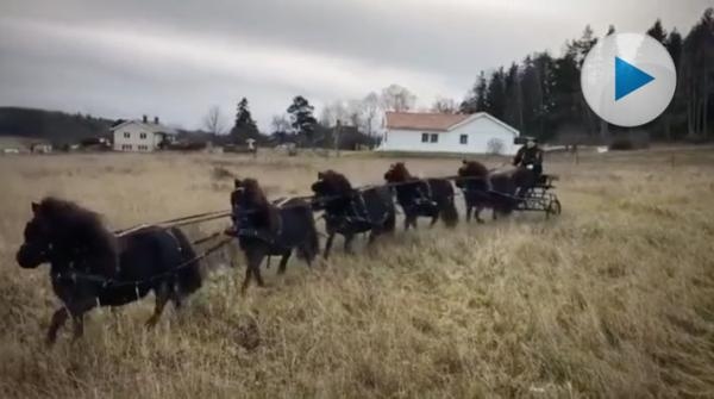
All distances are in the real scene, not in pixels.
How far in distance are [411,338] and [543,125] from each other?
3251mm

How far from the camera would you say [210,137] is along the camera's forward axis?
13.8 feet

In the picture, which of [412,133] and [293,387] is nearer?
[293,387]

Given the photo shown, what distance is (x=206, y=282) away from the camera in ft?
15.5

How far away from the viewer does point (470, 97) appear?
574 cm

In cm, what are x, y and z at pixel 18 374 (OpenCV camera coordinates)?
(-169, 87, 287)

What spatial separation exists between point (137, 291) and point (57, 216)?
77cm

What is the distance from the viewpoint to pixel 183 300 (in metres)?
4.16

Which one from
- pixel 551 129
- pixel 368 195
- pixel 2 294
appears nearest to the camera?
pixel 2 294

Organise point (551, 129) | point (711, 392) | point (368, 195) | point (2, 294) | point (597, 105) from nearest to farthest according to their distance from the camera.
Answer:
point (711, 392), point (597, 105), point (2, 294), point (551, 129), point (368, 195)

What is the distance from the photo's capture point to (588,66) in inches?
137

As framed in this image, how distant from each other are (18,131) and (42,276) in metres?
1.99

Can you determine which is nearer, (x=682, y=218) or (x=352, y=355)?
(x=352, y=355)

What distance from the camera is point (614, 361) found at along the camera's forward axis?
281 centimetres

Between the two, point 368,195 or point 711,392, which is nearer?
point 711,392

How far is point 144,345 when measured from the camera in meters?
3.15

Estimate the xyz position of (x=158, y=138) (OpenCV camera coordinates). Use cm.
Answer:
(-140, -43, 405)

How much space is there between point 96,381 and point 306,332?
113 centimetres

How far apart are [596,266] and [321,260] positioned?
272cm

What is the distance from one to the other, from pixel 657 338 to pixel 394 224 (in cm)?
461

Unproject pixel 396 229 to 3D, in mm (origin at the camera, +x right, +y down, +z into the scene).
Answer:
(539, 402, 7770)

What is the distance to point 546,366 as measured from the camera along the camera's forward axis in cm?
287

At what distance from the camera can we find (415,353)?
3064mm
